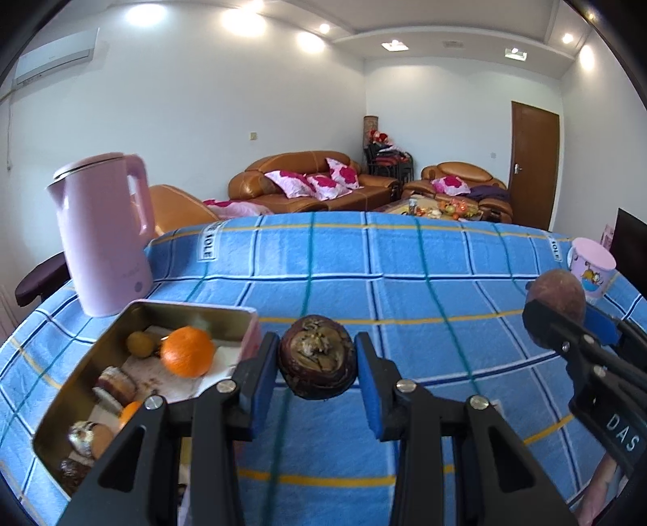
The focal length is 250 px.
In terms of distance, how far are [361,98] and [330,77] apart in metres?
0.910

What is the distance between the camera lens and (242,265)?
33.3 cm

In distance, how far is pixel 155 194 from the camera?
95.8 cm

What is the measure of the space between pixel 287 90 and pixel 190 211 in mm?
2454

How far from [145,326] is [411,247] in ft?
1.140

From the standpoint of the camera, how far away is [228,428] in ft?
0.206

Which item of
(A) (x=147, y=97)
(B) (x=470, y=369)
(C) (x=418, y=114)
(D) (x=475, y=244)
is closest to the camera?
(B) (x=470, y=369)

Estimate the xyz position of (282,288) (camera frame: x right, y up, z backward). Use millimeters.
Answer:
(-43, -14, -307)

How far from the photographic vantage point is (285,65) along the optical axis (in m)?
2.186

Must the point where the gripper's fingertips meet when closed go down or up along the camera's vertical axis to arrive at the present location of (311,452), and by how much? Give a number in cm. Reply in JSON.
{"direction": "down", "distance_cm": 7.9}

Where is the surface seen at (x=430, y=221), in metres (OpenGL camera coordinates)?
(0.170, 0.082, -0.336)

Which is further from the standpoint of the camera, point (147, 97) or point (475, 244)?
point (147, 97)

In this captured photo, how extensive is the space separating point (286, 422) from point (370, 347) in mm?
98

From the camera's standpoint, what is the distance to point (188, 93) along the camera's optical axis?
155.8 centimetres

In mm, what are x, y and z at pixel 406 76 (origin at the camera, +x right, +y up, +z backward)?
(1523, 3406, -2959)

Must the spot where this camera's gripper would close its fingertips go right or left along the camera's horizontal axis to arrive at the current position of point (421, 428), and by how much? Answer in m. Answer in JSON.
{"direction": "right", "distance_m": 0.030}

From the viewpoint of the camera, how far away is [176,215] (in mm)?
906

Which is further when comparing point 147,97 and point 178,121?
point 178,121

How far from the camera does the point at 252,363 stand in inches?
3.60

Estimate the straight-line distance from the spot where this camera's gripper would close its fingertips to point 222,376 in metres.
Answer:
0.105

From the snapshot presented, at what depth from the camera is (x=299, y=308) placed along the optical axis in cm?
27.0

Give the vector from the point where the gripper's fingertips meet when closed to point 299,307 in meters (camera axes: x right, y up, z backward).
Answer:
(-0.018, 0.001, -0.140)

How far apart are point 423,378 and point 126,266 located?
37.0 centimetres

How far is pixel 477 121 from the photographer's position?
8.739 feet

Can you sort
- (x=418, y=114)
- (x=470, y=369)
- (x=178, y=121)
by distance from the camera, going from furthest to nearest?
(x=418, y=114), (x=178, y=121), (x=470, y=369)

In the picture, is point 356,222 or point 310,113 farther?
point 310,113

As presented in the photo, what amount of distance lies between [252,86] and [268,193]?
51.80 inches
